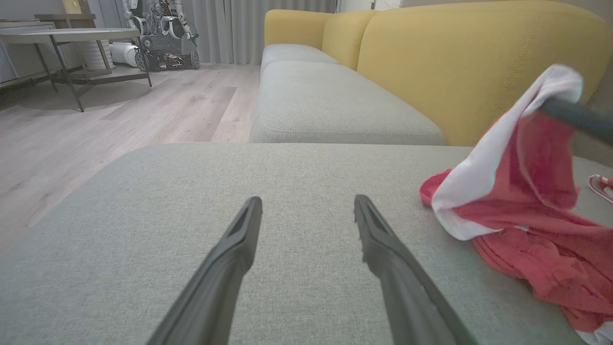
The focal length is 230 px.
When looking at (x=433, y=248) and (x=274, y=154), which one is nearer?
(x=433, y=248)

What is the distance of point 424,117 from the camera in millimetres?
749

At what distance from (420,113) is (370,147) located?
1.522ft

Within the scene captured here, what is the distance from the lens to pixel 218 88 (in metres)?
2.184

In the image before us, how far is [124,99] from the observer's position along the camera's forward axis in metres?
1.739

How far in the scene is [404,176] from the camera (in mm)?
351

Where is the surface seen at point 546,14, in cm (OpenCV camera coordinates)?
(54.6, -38.3, 48.8)

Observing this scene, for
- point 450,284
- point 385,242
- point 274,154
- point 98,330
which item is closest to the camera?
point 385,242

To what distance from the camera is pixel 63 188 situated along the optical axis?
33.69 inches

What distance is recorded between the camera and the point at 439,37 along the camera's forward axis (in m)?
0.766

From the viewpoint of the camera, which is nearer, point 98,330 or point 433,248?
point 98,330

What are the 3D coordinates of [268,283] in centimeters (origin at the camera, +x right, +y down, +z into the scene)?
(-3.3, 8.8, 20.2)

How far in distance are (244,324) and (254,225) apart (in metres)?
0.128

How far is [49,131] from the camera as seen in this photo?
123.2 centimetres

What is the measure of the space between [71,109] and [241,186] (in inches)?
79.22

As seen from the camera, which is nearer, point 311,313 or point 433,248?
point 311,313

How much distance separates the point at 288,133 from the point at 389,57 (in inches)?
31.95

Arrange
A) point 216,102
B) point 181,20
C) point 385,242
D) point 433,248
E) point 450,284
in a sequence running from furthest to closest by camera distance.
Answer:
point 181,20, point 216,102, point 433,248, point 450,284, point 385,242

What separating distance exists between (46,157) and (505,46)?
177.4cm

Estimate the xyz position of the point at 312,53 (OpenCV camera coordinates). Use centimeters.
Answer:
(5.4, -111.3, 199.5)

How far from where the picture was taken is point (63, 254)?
219 millimetres

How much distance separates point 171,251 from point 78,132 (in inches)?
61.72

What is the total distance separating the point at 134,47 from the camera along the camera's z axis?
2590 mm
